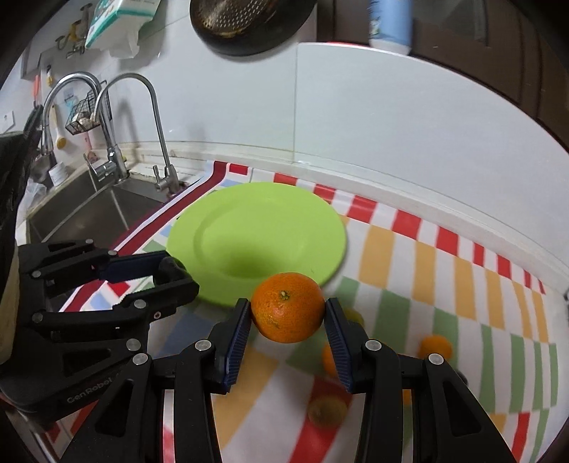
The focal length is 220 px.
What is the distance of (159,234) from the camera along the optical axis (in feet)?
0.926

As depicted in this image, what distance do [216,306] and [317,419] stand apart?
14.1 cm

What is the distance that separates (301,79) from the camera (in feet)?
0.823

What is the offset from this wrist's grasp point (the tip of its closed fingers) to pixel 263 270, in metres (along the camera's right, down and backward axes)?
(-0.027, -0.009, -0.105)

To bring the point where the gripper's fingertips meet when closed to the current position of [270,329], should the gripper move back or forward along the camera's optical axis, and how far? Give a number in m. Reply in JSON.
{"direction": "back", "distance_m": 0.023}

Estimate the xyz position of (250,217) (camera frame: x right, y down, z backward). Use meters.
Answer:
(-0.051, -0.038, -0.299)

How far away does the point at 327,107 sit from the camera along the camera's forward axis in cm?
26.8

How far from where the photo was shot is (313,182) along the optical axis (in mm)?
343

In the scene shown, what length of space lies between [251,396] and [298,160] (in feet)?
1.097

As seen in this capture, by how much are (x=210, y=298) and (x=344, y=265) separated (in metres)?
0.151

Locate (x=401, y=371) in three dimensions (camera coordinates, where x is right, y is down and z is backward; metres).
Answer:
(0.040, 0.044, -0.060)

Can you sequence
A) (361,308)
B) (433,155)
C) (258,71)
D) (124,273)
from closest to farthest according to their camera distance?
(124,273) < (361,308) < (433,155) < (258,71)

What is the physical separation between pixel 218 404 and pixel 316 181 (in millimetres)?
324

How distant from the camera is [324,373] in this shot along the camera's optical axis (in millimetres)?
161

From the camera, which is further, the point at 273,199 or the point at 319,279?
the point at 273,199

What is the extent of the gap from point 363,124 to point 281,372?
0.315m

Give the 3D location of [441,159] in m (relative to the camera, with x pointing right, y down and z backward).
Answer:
(0.218, -0.122, -0.238)

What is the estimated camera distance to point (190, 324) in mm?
188

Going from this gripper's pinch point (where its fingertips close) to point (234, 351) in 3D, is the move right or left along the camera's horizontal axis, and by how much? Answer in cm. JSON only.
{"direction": "left", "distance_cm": 2.2}

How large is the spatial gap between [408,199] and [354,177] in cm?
9.1

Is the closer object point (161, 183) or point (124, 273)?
point (124, 273)

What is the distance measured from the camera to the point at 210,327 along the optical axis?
188mm

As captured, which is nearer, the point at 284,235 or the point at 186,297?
the point at 186,297

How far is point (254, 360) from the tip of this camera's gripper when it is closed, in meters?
0.079

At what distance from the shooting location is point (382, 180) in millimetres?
304

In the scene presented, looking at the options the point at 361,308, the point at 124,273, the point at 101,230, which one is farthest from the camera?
the point at 101,230

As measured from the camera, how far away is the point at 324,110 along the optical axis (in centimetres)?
27.4
